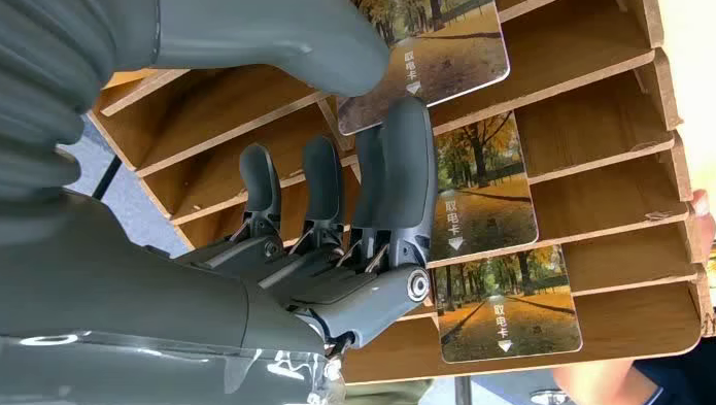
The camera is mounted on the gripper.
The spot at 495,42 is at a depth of 11.5 centimeters.
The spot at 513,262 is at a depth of 17.5 centimeters.
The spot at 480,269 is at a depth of 18.1 centimeters.
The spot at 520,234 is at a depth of 14.1 centimeters.
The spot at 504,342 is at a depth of 17.0 centimeters.
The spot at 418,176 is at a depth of 13.2 centimeters.
